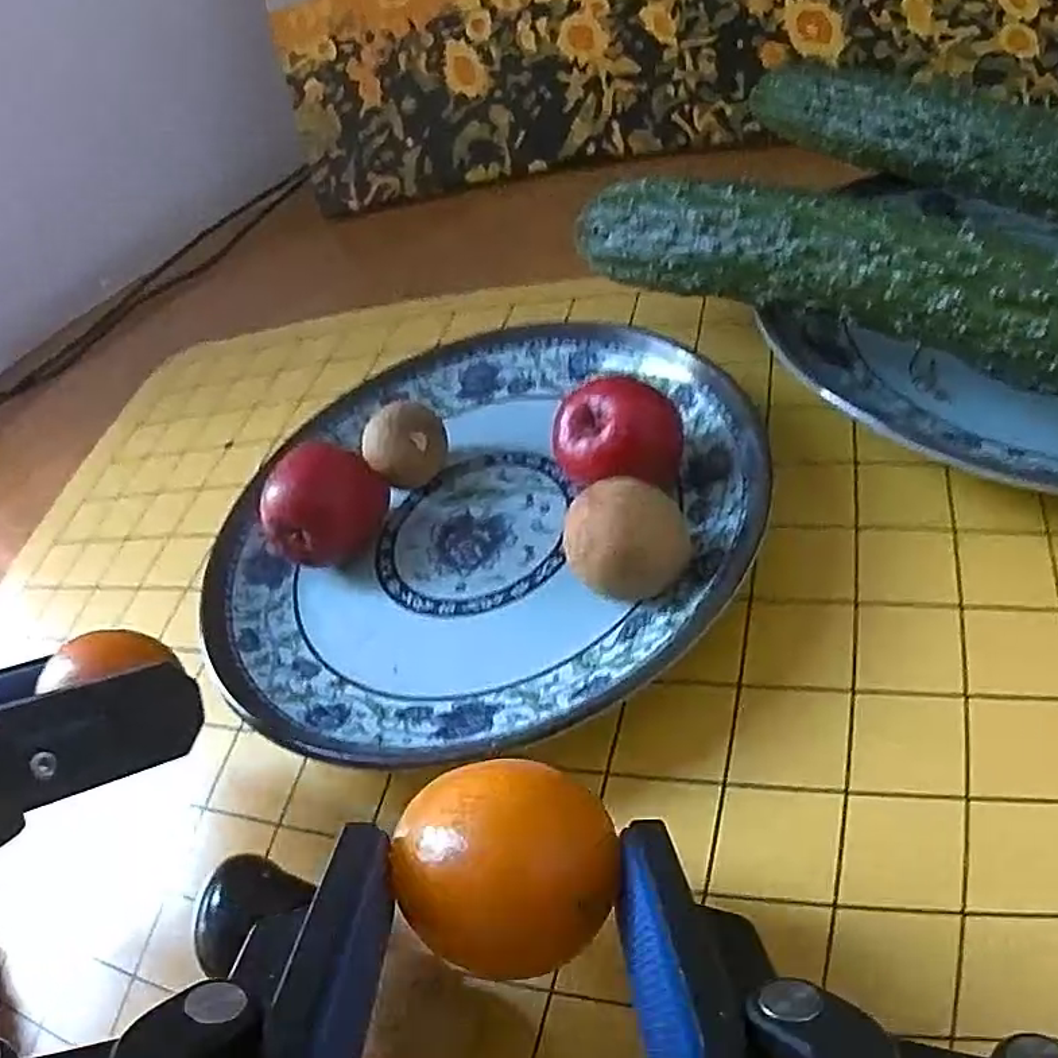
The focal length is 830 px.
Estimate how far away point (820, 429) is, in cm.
20.3
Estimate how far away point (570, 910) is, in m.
0.109
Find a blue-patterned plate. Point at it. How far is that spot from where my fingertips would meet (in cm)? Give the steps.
Where the fingertips would meet: at (517, 861), depth: about 12.9 cm
Blue-patterned plate: at (457, 642), depth: about 19.1 cm
Ahead = object depth - fingertip depth = 19.1 - 12.9 = 6.2 cm
Right of the fingertips: about -1.3 cm
Down from the fingertips: about -3.4 cm
Total distance = sqrt(ahead^2 + right^2 + down^2) = sqrt(6.2^2 + (-1.3)^2 + (-3.4)^2) = 7.2 cm
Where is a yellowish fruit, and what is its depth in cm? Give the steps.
Location: (630, 545)
Edge pixels: (580, 493), (672, 584)
Size in the image = sqrt((672 - 580)^2 + (584 - 493)^2) = 129 px
Physical size: about 2.7 cm
Depth = focal length * physical size / size in the image = 830 * 2.7 / 129 = 17.4 cm
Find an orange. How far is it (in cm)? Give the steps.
Location: (503, 860)
Edge pixels: (408, 807), (600, 925)
Size in the image = sqrt((600 - 408)^2 + (925 - 807)^2) = 225 px
Physical size: about 3.2 cm
Depth = focal length * physical size / size in the image = 830 * 3.2 / 225 = 11.8 cm
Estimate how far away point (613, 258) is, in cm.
22.0
